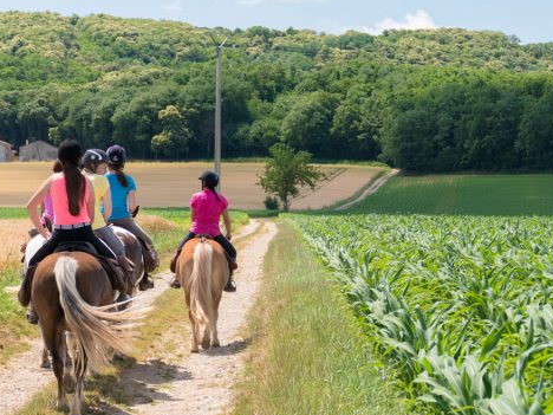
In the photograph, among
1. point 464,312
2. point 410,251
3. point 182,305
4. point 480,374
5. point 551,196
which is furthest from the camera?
point 551,196

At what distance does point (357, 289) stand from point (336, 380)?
2.19 metres

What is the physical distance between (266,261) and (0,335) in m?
12.4

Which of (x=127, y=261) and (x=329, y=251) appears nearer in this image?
(x=127, y=261)

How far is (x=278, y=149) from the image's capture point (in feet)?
240

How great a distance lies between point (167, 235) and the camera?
29518 millimetres

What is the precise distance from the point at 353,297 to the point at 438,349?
4.05m

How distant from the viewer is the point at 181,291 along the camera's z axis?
16.1m

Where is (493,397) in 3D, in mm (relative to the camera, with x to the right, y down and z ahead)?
(1046, 918, 3719)

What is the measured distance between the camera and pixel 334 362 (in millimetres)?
6901

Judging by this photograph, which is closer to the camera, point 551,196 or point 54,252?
point 54,252

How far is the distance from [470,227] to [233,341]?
10.9 meters

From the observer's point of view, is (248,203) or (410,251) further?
(248,203)

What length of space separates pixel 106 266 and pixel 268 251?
60.1ft

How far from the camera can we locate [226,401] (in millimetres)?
8024

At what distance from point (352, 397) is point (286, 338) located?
3.16 meters

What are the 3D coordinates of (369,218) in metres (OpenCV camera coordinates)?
(3.71, 0.43, 30.93)

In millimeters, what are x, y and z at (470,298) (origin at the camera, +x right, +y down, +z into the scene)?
(1854, 868, 7361)

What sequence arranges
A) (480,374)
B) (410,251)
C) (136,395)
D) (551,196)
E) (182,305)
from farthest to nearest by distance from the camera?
1. (551,196)
2. (182,305)
3. (410,251)
4. (136,395)
5. (480,374)

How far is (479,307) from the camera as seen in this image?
282 inches

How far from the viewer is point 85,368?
24.6 feet

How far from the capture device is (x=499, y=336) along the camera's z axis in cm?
531

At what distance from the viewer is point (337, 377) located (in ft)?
21.0
